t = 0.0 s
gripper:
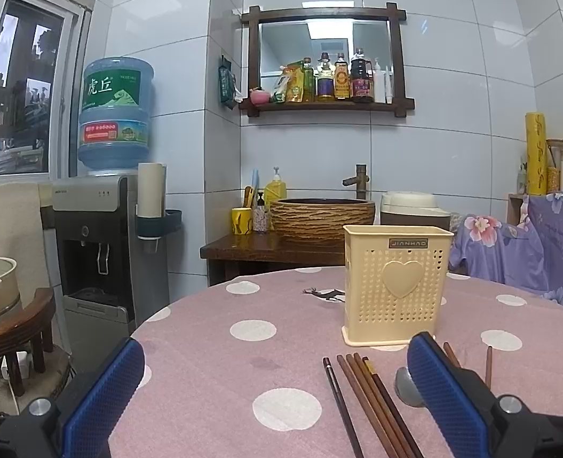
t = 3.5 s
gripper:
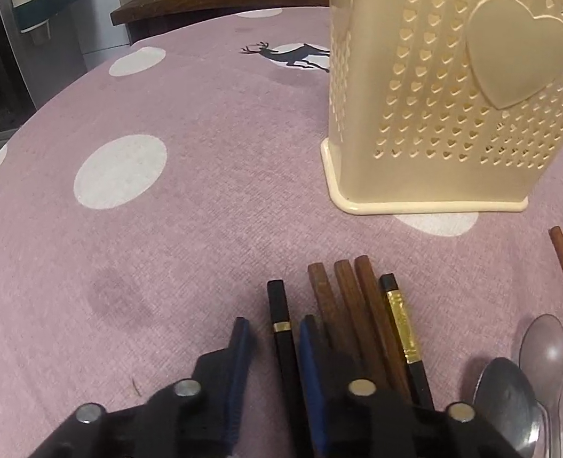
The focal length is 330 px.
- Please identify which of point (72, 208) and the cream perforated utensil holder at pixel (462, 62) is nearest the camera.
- The cream perforated utensil holder at pixel (462, 62) is nearer.
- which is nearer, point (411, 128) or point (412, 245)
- Going with point (411, 128).
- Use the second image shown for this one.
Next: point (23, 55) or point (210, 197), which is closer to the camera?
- Point (210, 197), it seems.
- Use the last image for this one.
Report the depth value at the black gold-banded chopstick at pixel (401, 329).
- Estimated at 0.122 meters.
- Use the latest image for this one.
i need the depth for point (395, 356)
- About 0.115 meters.
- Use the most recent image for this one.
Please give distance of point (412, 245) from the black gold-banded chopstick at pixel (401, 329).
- I'd say 0.048 meters.
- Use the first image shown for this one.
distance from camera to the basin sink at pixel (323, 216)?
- It's about 1.037 meters away.
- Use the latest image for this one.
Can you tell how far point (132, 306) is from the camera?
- It's about 0.136 meters away.
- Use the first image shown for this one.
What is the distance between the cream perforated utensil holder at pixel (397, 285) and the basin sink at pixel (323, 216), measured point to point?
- The distance is about 0.648 meters.
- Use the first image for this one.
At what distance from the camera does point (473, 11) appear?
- It's about 1.175 meters away.
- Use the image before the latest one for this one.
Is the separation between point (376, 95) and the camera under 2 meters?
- Yes.
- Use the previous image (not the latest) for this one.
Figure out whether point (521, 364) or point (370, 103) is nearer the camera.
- Point (521, 364), I think.
